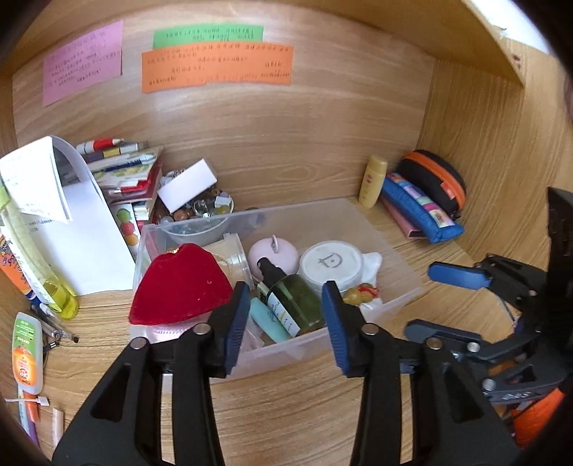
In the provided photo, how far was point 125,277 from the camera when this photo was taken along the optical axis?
214 mm

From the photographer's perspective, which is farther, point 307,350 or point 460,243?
point 460,243

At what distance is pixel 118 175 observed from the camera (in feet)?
0.549

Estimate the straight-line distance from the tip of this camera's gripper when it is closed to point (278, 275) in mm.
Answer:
68

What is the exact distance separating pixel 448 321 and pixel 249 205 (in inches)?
14.23

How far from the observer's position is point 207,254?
6.61 inches

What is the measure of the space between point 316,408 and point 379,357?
151mm

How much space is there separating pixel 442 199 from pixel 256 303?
35.4 centimetres

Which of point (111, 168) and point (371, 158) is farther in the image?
point (371, 158)

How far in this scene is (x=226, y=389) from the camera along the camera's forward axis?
161 millimetres

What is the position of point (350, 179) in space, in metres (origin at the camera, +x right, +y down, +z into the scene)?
(0.125, -0.106, 0.418)

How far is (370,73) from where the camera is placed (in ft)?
0.930

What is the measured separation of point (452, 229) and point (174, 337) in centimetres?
42.0

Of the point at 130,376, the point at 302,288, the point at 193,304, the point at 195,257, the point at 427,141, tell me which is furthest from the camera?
the point at 427,141

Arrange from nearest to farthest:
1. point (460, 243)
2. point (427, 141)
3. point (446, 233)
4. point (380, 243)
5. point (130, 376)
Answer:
point (130, 376) < point (380, 243) < point (446, 233) < point (460, 243) < point (427, 141)

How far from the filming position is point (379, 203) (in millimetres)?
433

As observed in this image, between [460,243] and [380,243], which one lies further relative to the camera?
[460,243]

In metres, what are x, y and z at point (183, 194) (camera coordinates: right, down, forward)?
(-0.125, -0.046, 0.241)

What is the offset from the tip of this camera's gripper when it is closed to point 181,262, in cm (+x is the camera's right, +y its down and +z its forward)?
(-8.0, -1.2, 2.1)

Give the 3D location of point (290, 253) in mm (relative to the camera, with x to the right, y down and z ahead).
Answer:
(4, 23, 246)

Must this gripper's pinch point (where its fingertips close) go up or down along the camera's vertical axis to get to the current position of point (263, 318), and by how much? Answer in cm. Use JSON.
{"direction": "down", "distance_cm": 3.7}

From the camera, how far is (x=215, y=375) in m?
0.065

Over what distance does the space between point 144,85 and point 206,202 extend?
189 millimetres

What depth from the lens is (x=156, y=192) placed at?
22.9cm

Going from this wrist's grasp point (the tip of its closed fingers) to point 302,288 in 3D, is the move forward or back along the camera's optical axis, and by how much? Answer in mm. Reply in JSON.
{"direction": "forward", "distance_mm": 50}

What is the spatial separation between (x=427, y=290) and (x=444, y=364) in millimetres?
265

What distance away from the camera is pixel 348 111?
324 mm
